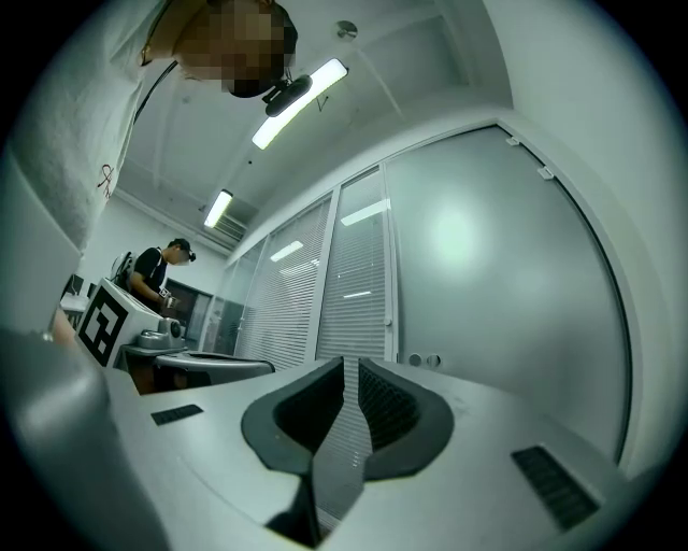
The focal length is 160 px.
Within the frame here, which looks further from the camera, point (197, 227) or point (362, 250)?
point (197, 227)

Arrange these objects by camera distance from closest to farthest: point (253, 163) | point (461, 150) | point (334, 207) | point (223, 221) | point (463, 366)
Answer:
point (463, 366), point (461, 150), point (334, 207), point (253, 163), point (223, 221)

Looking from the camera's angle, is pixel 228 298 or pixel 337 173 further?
pixel 228 298

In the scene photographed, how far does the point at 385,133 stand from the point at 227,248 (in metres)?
4.15

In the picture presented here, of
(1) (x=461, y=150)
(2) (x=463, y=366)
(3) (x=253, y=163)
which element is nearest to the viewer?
(2) (x=463, y=366)

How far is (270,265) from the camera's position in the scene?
1.57 meters

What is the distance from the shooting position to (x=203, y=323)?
321.6 cm

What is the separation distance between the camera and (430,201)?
706 millimetres

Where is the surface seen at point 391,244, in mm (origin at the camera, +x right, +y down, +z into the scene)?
(219, -146, 744)

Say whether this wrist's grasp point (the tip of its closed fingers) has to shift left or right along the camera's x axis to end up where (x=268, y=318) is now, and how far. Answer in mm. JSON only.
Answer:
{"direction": "left", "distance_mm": 617}

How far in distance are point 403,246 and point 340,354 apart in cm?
56.8

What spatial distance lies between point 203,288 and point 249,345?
10.886ft

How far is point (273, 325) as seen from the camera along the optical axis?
112.3cm

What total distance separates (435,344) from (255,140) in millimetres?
2170

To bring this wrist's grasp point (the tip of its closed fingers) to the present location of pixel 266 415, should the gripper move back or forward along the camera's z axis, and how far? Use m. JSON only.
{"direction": "back", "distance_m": 0.061}

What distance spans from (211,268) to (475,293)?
4860mm

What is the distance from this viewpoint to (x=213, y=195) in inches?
105.44

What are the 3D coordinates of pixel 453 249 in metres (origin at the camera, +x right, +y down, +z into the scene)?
(0.424, -0.105, 0.567)

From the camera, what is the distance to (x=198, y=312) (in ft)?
10.44

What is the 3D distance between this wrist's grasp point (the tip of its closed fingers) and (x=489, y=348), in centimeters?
54.9

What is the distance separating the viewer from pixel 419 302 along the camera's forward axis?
1.894 feet

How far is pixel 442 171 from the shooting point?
72.0 centimetres

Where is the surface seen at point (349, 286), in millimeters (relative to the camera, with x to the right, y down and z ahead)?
(22, 56, 808)

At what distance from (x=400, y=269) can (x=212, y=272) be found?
4535 millimetres

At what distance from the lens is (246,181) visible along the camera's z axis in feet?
8.44

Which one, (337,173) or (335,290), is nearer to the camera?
(335,290)

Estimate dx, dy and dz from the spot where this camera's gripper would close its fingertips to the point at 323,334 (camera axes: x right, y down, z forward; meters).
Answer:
(-0.108, 0.245, 0.690)
